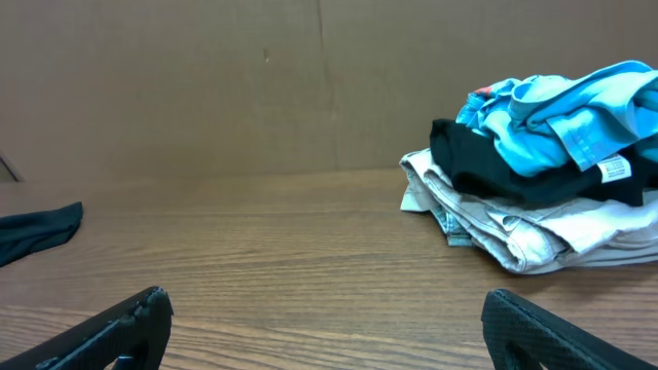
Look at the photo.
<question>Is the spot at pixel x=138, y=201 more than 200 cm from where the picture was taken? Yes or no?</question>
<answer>no</answer>
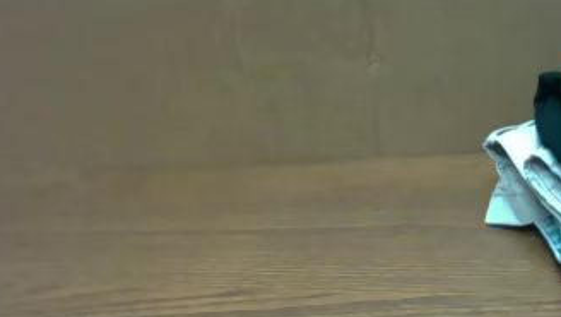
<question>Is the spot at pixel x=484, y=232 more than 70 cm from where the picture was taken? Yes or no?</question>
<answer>no</answer>
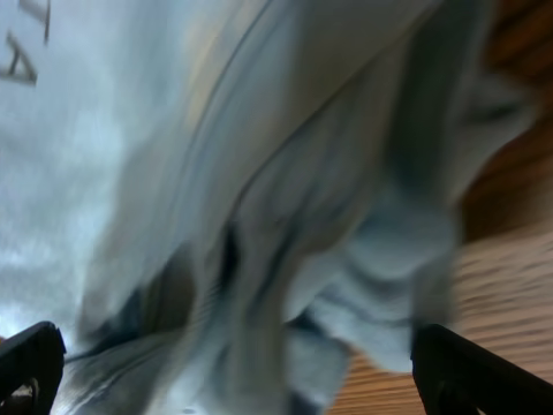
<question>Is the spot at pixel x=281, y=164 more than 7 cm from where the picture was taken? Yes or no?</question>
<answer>yes</answer>
